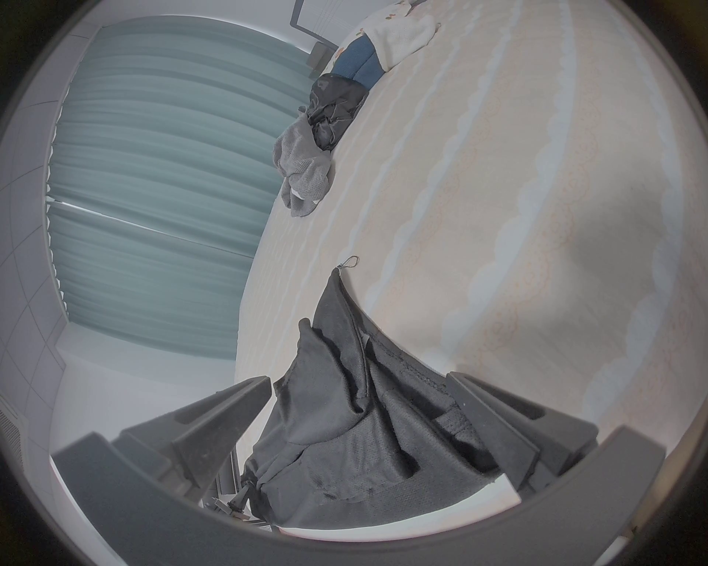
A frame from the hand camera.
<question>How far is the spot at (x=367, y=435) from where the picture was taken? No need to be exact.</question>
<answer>11 cm.</answer>
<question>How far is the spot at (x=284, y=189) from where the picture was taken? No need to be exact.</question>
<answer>44 cm.</answer>
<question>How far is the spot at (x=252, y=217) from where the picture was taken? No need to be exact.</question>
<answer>141 cm.</answer>
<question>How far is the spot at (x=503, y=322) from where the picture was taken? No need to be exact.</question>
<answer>8 cm.</answer>
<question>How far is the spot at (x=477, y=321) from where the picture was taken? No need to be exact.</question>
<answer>9 cm.</answer>
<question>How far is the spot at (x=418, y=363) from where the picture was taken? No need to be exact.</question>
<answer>11 cm.</answer>
